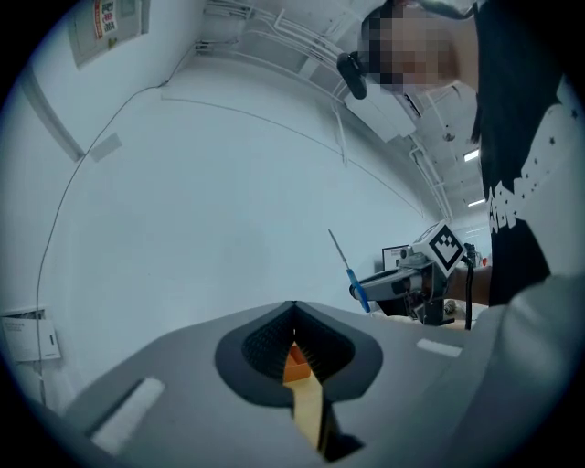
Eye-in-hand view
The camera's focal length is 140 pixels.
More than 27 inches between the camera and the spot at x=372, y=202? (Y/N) Y
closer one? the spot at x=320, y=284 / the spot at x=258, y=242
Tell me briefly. Going with the spot at x=258, y=242.
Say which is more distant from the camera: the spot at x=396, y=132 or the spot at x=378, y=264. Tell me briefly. Farther: the spot at x=396, y=132
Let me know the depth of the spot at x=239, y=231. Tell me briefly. About 25.5 inches.
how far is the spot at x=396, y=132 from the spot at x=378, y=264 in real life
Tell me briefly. Around 73.2 inches, point to point.
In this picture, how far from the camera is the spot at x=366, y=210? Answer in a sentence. That's 46.2 inches.
